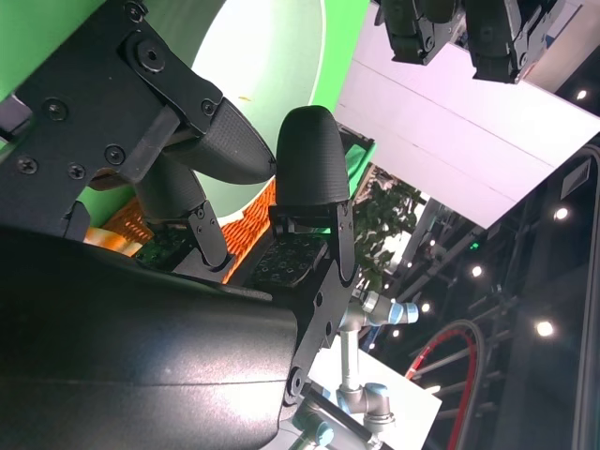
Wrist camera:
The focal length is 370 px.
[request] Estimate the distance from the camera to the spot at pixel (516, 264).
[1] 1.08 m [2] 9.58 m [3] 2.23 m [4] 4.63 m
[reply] 4
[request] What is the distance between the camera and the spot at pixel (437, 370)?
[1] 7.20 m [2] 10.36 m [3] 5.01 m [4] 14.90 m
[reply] 3
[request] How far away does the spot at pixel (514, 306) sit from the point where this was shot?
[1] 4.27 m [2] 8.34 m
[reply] 1
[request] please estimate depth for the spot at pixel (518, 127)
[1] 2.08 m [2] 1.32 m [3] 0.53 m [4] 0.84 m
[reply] 1
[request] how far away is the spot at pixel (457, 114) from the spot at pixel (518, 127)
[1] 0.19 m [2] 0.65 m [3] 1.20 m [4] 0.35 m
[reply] 4
